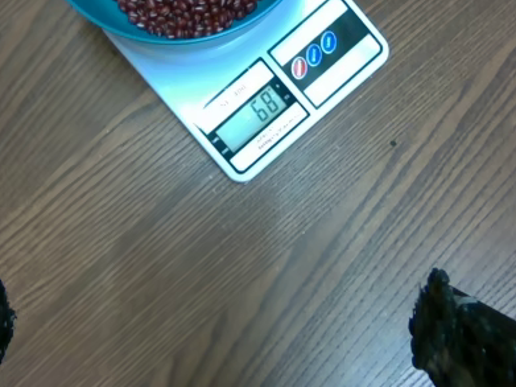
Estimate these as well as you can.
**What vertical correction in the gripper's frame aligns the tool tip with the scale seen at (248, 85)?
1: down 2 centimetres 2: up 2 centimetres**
1

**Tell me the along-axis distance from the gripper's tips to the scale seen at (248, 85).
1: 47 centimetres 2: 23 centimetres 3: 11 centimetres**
2

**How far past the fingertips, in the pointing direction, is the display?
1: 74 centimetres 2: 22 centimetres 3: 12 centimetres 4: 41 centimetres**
2

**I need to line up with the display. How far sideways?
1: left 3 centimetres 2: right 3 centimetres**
2

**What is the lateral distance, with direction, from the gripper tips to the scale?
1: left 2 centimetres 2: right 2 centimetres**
2

